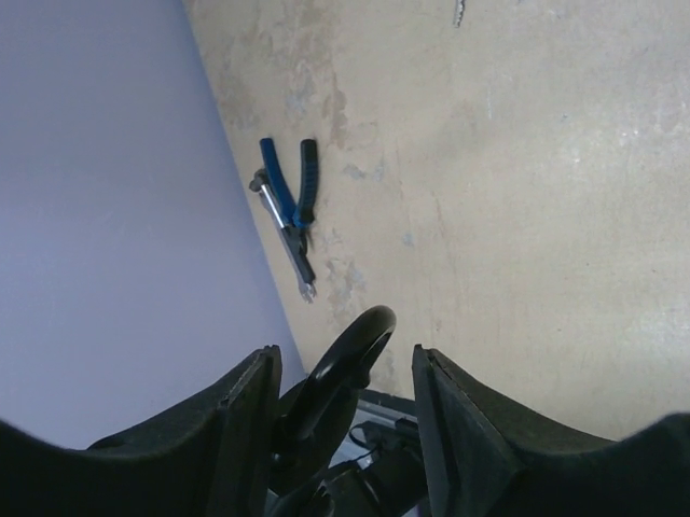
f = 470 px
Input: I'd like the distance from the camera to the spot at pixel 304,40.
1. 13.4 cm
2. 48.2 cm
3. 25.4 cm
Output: 2. 48.2 cm
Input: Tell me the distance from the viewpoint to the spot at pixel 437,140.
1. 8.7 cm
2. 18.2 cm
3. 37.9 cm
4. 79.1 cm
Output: 3. 37.9 cm
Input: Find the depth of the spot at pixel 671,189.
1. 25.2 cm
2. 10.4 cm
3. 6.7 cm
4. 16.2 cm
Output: 1. 25.2 cm
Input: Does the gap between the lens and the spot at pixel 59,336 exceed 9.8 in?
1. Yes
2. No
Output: 1. Yes
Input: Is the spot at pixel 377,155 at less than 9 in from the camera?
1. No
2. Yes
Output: 1. No
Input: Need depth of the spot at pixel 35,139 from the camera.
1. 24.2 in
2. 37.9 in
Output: 1. 24.2 in
